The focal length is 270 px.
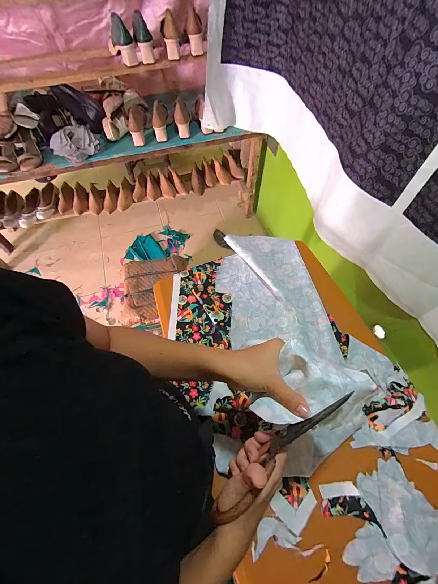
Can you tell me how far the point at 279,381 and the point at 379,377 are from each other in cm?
42.5

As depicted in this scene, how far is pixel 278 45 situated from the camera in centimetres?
101.2

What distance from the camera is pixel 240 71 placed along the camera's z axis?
110.2 cm

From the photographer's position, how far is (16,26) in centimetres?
108.3

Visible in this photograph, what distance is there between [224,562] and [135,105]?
146.6 centimetres

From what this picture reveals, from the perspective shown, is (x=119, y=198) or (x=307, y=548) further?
(x=119, y=198)

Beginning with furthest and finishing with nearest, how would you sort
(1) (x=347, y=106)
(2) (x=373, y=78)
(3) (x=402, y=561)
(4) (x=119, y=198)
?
(4) (x=119, y=198)
(1) (x=347, y=106)
(2) (x=373, y=78)
(3) (x=402, y=561)

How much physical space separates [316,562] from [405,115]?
2.856ft

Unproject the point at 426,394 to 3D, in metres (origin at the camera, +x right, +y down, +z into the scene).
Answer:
(0.605, 0.299, 0.767)

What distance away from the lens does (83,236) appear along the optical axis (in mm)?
1842

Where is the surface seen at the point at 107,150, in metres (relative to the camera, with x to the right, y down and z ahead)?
(-0.480, -0.610, 1.146)

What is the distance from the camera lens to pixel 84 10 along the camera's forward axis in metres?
1.05

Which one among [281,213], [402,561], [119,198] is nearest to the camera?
[402,561]

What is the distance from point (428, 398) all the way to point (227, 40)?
4.660ft

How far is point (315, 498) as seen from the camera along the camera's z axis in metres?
0.50

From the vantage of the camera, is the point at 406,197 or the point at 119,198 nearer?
the point at 406,197

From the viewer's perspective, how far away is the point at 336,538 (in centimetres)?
47.0

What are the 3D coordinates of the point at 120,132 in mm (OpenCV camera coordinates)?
(-445, -719, 1200)

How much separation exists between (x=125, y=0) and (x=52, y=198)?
1012mm

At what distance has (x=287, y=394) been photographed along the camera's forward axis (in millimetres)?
301

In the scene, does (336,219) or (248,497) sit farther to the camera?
(336,219)

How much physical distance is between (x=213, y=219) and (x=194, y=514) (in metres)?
1.65

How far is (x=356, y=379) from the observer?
302mm
